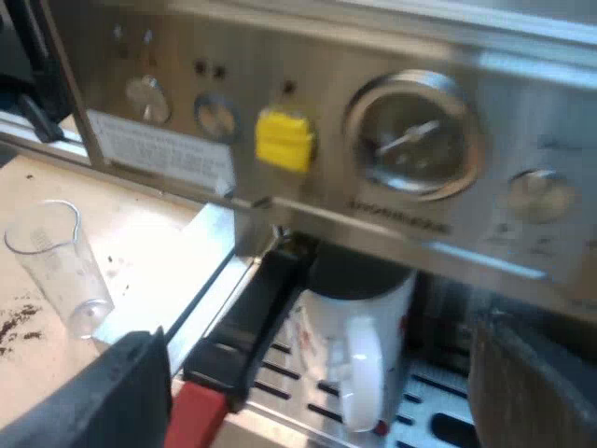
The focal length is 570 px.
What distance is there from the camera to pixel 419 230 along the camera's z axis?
0.691 ft

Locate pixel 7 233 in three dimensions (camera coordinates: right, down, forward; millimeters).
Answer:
(-214, 0, 412)

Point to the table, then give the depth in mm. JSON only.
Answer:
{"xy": [140, 243], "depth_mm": 551}

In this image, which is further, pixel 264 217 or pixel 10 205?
pixel 10 205

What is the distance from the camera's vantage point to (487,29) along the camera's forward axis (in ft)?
0.50

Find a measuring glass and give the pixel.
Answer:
[61, 266]

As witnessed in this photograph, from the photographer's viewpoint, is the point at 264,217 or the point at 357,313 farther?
the point at 357,313

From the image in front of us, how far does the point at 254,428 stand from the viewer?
14.40 inches

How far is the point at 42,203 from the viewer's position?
42.7 centimetres

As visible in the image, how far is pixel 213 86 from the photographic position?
0.20m

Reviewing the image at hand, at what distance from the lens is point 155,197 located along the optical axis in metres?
0.60

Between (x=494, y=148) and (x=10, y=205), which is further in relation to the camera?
(x=10, y=205)

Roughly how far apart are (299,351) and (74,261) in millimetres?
181

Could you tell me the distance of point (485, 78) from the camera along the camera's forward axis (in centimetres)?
16.1

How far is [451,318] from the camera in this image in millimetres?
406

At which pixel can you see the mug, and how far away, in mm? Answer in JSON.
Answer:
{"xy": [373, 313], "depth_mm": 314}

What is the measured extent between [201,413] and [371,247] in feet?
0.30

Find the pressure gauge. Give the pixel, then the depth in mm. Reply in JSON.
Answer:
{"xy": [415, 140], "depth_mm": 187}

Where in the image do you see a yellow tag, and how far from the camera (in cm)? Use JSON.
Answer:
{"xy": [284, 140], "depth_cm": 20.1}

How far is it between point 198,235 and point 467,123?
347 millimetres

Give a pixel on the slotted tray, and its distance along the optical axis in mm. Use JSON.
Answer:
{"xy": [298, 387], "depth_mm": 382}

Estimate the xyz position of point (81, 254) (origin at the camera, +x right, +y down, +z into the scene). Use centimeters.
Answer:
(-16.7, 1.5, 42.5)

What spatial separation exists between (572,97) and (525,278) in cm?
7.3
